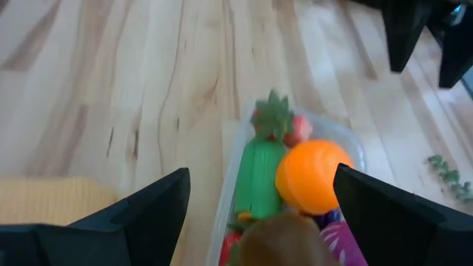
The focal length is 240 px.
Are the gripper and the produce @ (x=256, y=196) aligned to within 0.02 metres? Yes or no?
No.

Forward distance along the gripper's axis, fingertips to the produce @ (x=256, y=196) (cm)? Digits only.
5.0

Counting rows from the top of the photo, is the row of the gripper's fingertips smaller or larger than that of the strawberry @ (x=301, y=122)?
Larger.

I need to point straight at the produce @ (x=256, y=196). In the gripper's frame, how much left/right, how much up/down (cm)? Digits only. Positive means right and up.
0.2, -4.4

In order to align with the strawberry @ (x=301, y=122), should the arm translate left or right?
right

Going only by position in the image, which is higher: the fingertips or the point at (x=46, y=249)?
The fingertips.

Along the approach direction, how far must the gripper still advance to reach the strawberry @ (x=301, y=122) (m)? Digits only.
0.106

